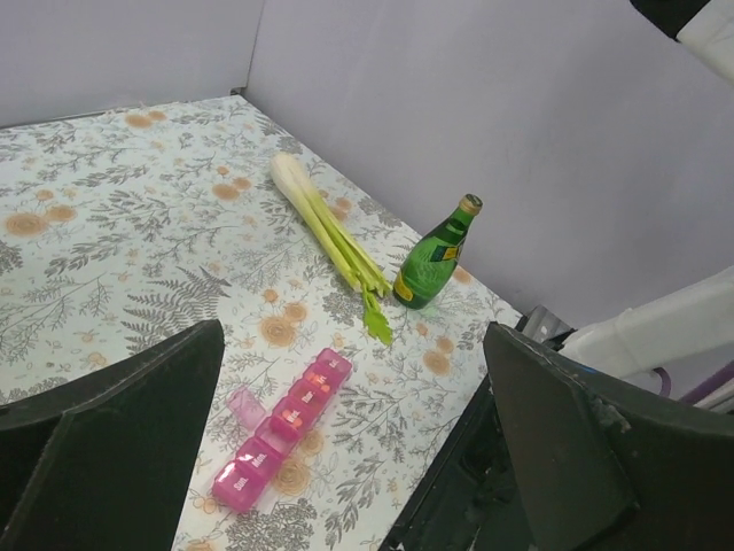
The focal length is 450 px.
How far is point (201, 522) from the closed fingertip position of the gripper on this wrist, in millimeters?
323

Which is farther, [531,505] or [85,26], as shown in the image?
[85,26]

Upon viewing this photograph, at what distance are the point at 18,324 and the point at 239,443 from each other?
0.24m

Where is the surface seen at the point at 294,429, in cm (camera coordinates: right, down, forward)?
(-6.3, 14.8, 44.2)

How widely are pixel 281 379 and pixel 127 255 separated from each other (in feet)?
0.79

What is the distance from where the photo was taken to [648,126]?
599 mm

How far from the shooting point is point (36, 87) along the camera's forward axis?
0.62m

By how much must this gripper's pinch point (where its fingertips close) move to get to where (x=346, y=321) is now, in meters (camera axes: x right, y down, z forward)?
(-0.013, 0.038, 0.452)

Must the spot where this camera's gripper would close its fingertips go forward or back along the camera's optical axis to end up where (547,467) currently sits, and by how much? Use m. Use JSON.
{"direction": "back", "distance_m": 0.047}

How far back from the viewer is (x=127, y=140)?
0.69 meters

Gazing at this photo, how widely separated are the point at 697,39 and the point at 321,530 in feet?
1.66

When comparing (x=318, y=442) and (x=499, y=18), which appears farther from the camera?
(x=499, y=18)

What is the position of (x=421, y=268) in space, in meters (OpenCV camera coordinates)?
(0.087, -0.016, 0.620)

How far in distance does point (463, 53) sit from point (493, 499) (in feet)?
2.06

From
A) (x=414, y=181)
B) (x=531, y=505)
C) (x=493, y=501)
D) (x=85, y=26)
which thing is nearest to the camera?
(x=531, y=505)

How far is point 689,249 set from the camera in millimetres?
631

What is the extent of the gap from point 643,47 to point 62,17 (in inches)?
30.06

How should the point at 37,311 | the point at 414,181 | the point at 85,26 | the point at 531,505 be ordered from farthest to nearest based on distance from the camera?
the point at 414,181 > the point at 85,26 > the point at 37,311 > the point at 531,505

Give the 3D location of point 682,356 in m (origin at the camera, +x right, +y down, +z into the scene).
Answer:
(0.291, 0.068, 0.397)

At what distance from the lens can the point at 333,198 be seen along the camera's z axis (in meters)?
0.79

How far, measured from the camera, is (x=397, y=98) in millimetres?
780

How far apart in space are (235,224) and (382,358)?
11.16 inches

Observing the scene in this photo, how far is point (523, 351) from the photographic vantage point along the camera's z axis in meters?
0.12

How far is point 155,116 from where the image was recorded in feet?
2.48

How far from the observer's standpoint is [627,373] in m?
0.43

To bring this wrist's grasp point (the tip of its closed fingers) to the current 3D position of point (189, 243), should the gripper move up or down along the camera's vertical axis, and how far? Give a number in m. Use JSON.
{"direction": "up", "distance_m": 0.065}

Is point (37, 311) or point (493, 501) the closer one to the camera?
point (37, 311)
